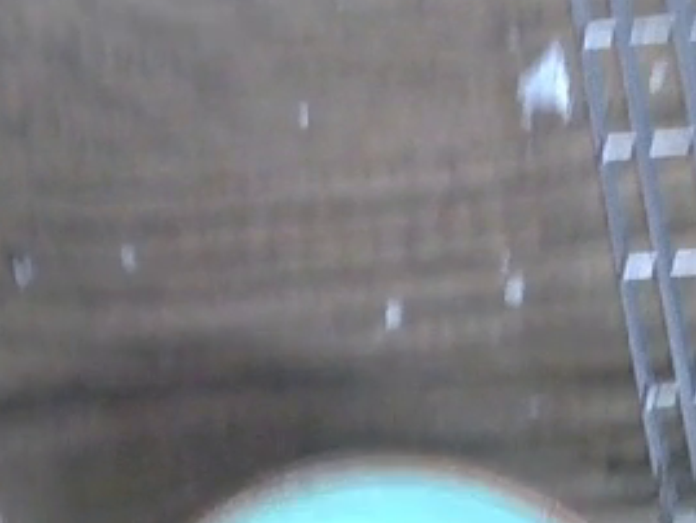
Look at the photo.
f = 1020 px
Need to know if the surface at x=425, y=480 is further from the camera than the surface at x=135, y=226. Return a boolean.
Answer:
False
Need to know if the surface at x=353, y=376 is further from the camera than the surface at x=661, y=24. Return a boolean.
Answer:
False
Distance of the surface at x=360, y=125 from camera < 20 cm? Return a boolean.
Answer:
False
